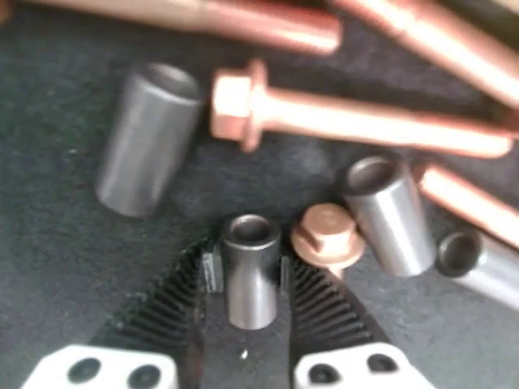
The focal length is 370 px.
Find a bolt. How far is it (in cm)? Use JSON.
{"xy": [327, 242], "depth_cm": 10.6}
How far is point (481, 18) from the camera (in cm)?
7.8
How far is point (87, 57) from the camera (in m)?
0.083
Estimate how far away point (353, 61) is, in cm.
8.7
